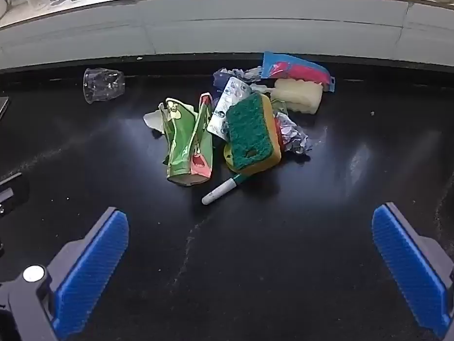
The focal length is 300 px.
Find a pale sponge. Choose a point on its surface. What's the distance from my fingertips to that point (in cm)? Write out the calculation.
Where the fingertips would meet: at (254, 208), depth ≈ 12.9 cm
Pale sponge: at (302, 95), depth ≈ 46.5 cm
Forward = object depth - fingertip depth = 46.5 - 12.9 = 33.6 cm
Right of the fingertips ≈ 7.8 cm
Down from the fingertips ≈ -8.4 cm
Total distance = √(forward² + right² + down²) = √(33.6² + 7.8² + (-8.4)²) = 35.5 cm
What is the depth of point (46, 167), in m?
0.46
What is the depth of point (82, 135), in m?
0.49
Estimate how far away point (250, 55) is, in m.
0.52
